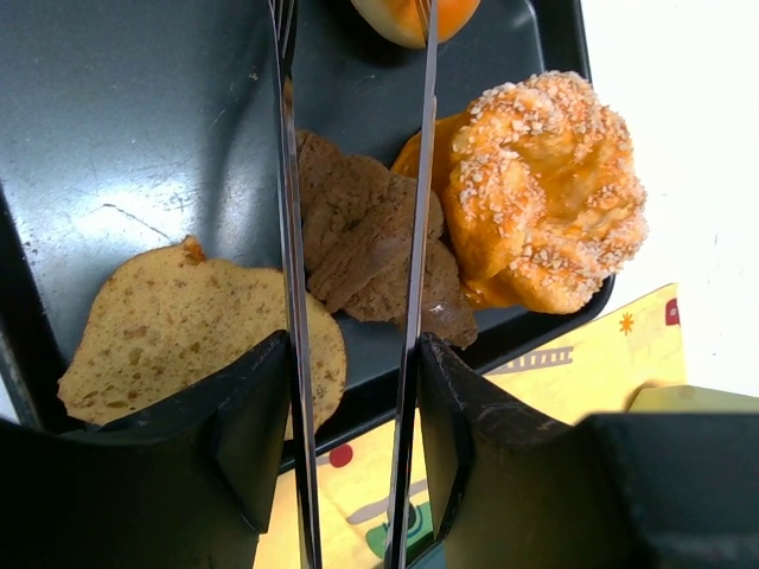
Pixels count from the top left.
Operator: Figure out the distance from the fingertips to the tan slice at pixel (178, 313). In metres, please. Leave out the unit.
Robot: 0.078
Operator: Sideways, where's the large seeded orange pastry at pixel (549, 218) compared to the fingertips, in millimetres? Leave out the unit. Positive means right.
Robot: 97
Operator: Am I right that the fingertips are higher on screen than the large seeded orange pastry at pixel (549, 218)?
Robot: no
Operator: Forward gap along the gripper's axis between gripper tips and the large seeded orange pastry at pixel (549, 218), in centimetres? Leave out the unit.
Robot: 9.8
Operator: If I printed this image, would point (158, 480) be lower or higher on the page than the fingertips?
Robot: lower
